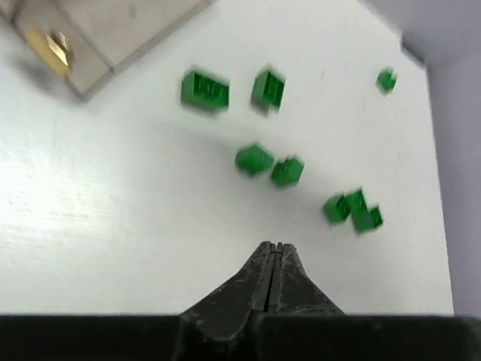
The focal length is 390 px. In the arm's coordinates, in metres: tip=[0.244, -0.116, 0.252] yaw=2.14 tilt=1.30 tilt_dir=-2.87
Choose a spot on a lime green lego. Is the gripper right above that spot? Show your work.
Lime green lego: pixel (203, 90)
Where the gripper would land: (62, 288)
Gap right in the picture ≈ 0.100 m
Gap up in the picture ≈ 0.218 m
Picture right, in the arm's axes = (cos(yaw), sin(yaw)) = (cos(2.14), sin(2.14)) = (-0.539, 0.842)
Picture up, in the arm's axes = (-sin(yaw), cos(yaw)) = (-0.842, -0.539)
Move = gap right * picture right + gap up * picture up = 0.100 * (-0.539, 0.842) + 0.218 * (-0.842, -0.539) = (-0.237, -0.033) m
New position = tip + move = (0.244, -0.116) + (-0.237, -0.033) = (0.007, -0.149) m
Distance to move = sqrt((-0.237)^2 + (-0.033)^2) = 0.239 m
Lined up (within 0.02 m)? 0.239 >= 0.02, so no
